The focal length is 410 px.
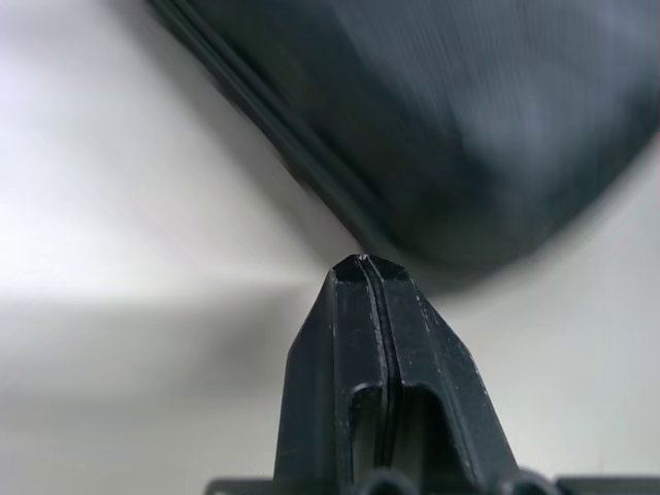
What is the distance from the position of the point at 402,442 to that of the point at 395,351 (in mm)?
15

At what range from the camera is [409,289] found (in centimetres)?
7.5

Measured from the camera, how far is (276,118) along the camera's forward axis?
12.7cm

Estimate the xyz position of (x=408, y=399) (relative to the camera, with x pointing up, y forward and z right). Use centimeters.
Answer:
(-2.2, 5.9, 1.2)

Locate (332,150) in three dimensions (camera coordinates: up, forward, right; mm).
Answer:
(28, 113, 1)

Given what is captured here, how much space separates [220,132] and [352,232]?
54mm

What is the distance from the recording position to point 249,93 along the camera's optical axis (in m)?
0.132

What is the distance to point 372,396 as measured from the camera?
0.189 feet

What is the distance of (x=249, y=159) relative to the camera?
0.128 meters

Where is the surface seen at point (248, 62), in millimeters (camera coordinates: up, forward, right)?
(58, 126, -25)

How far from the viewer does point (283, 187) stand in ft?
0.409

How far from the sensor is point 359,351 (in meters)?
0.061

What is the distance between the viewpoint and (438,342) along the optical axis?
0.066 m

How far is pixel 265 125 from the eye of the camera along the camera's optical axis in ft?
0.429
